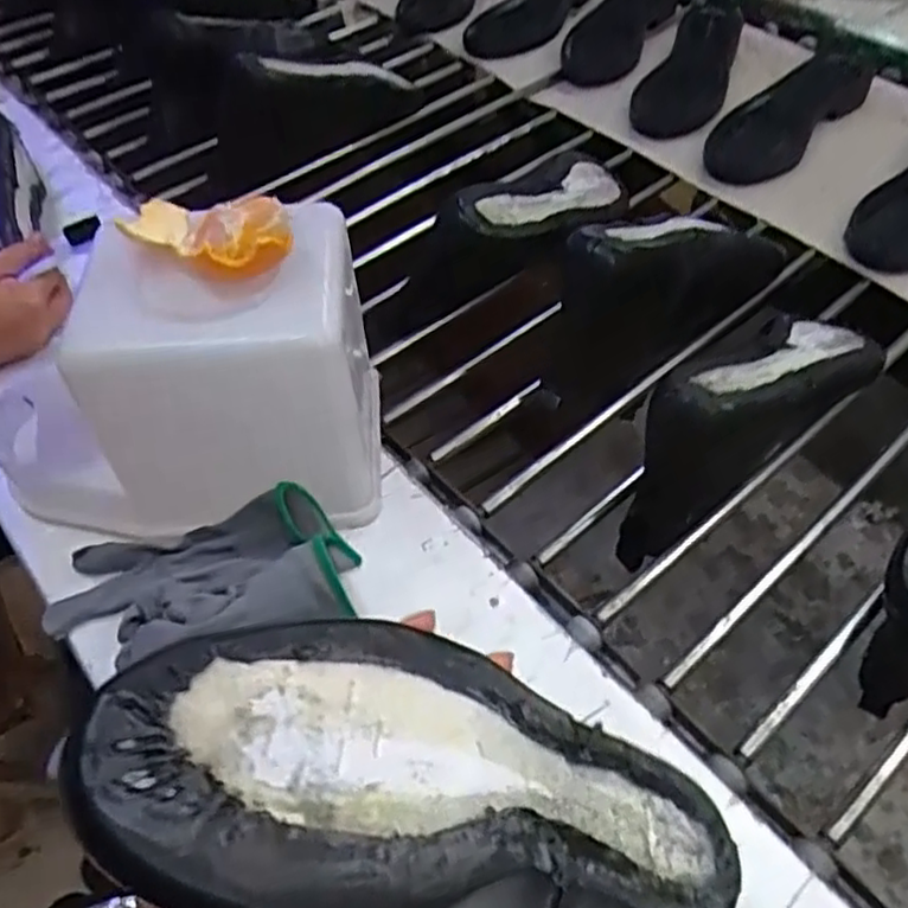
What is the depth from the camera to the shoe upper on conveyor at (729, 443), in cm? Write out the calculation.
Opposite edges: (616, 558), (878, 343)
Physical size parallel to the image plane ≈ 24.4 cm
Size in pixels = sqrt((878 - 616)^2 + (558 - 343)^2) = 339 px
Focal length ≈ 810 px
Distance = focal length * physical size / size in pixels = 810 * 24.4 / 339 = 58.3 cm
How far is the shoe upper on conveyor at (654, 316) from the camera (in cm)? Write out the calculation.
Opposite edges: (558, 409), (777, 243)
Physical size parallel to the image plane ≈ 22.4 cm
Size in pixels = sqrt((777 - 558)^2 + (409 - 243)^2) = 275 px
Distance = focal length * physical size / size in pixels = 810 * 22.4 / 275 = 66.0 cm
